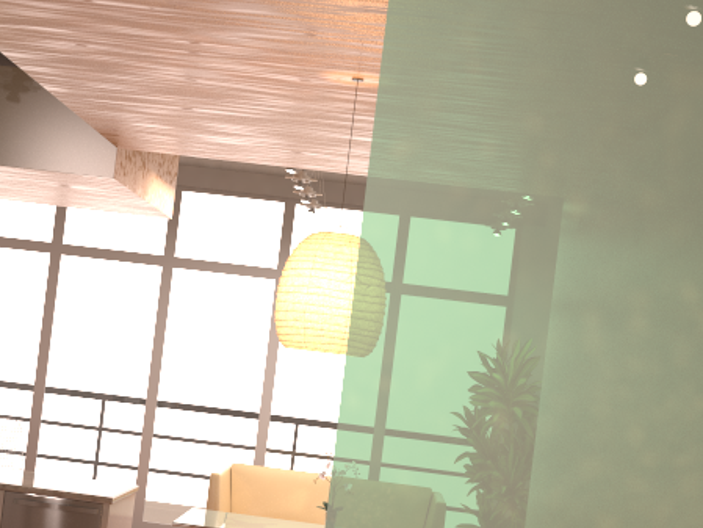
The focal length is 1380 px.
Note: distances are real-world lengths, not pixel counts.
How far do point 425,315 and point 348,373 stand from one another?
6.7 inches

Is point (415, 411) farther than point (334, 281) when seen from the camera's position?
No

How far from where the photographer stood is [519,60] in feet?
8.18

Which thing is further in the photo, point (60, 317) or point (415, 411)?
point (60, 317)

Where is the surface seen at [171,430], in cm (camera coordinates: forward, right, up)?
(1216, -160, -148)

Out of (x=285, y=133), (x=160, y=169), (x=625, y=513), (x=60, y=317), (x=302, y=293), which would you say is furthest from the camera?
(x=60, y=317)

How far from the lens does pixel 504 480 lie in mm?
2437

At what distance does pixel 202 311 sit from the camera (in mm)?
12226

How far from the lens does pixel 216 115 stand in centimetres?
639

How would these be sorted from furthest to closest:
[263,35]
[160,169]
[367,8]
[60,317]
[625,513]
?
[60,317]
[160,169]
[263,35]
[367,8]
[625,513]

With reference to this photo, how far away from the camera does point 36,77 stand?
5.95 metres

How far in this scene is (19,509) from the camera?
7029 mm

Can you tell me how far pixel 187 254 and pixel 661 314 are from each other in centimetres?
1002

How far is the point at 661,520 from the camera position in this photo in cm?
243

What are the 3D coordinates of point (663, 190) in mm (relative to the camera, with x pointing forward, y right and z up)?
(2470, 546, 127)

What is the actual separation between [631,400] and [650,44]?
0.63 meters

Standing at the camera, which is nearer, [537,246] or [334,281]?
[537,246]

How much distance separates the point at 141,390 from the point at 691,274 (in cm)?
1010

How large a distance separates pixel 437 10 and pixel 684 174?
0.52m

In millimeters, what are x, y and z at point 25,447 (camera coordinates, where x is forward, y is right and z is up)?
(12174, -2916, -1638)

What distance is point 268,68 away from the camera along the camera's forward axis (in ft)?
17.1

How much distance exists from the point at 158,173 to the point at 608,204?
23.1 ft

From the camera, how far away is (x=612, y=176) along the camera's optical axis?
2.47 metres
